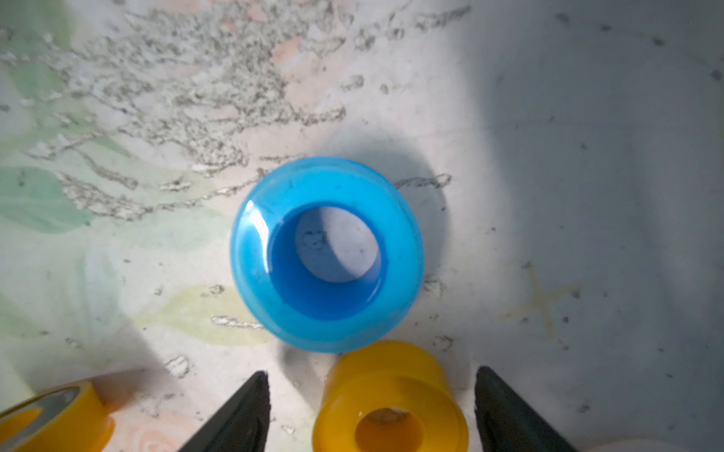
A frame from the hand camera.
Are the camera and the spot at pixel 578,273 separated by more than 60 mm? -> Yes.
Which is closer to the camera if you compare the spot at pixel 259,93 and the spot at pixel 311,418? -> That's the spot at pixel 259,93.
Give me the direct distance from the spot at pixel 339,59 to the spot at pixel 311,418. In mm, please. -> My estimate is 131 mm.
If I'm looking through this camera, how far away is the spot at pixel 121,89 (mm)? -> Depth: 82 mm.
